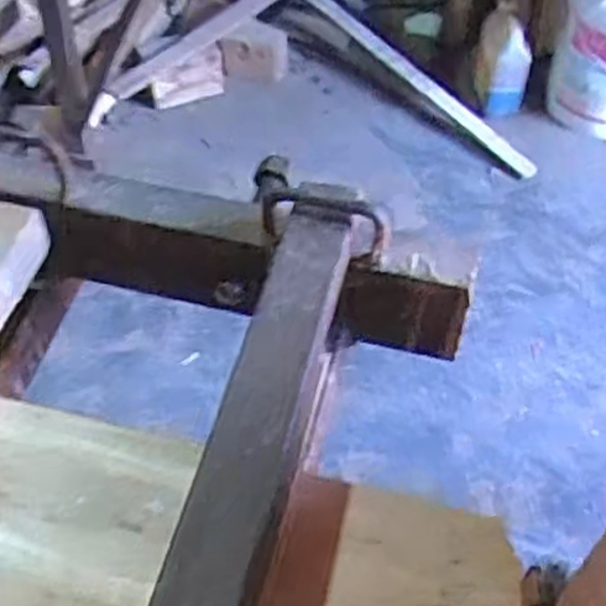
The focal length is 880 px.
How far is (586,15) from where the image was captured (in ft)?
6.296

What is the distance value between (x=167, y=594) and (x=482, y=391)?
1.152 meters

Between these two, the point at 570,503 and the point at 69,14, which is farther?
the point at 69,14

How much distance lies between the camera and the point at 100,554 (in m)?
0.686

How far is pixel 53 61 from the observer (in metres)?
2.028

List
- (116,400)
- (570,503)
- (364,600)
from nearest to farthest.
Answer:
(364,600) < (570,503) < (116,400)

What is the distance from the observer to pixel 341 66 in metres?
2.231

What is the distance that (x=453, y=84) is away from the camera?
2.258 meters

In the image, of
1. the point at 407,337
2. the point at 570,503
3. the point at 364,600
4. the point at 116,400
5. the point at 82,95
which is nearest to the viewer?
the point at 364,600

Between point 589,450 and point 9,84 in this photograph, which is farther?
point 9,84

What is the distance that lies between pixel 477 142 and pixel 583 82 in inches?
10.15

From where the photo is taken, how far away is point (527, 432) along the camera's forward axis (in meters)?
1.582

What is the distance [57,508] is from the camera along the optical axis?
0.707 meters

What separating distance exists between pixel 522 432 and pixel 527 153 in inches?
29.19

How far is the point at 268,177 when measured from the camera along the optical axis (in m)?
0.974

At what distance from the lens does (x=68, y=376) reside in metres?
1.668

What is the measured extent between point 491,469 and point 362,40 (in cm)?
121.9

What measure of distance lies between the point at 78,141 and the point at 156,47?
0.943 ft

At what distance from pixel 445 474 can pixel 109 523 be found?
946 mm

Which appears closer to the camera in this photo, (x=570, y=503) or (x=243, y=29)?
(x=570, y=503)

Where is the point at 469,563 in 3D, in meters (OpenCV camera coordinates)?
(0.131, 0.205, 0.688)

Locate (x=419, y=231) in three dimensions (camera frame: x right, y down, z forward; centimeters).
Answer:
(25.8, -15.7, 194.8)

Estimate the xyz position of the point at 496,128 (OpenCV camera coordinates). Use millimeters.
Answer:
(449, -405, 2054)
